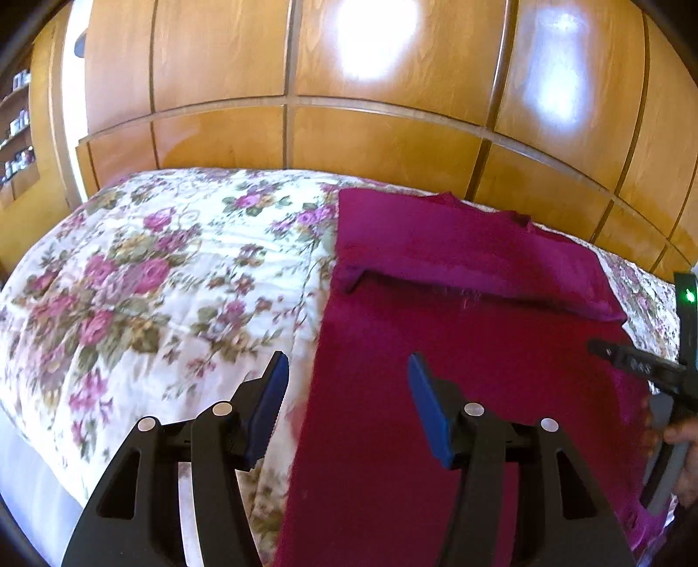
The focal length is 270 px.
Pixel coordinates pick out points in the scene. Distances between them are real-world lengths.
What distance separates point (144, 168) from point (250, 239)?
564 mm

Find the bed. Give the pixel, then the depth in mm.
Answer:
(144, 279), 223 mm

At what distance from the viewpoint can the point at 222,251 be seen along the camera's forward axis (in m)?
0.269

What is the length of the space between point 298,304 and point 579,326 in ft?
1.041

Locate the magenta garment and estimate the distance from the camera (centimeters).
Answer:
[458,349], 20.1 centimeters

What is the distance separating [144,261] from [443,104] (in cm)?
51.8

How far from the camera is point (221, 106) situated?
16.34 inches

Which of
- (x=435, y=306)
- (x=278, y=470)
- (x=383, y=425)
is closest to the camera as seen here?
(x=278, y=470)

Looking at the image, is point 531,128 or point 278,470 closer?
point 278,470

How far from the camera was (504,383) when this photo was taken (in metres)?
0.179

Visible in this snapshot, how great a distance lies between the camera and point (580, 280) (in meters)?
0.271

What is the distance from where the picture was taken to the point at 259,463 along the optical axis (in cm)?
12.9

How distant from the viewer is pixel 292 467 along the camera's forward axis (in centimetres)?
13.0

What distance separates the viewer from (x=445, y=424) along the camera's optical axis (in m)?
0.071

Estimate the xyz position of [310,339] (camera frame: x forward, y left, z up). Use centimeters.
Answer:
(20.6, 3.0, -3.7)

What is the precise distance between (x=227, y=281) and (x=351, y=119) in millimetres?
380

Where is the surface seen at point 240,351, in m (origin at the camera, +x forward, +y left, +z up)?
(0.186, 0.081, -0.045)

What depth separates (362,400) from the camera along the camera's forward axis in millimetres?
166

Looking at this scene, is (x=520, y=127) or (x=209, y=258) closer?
(x=209, y=258)
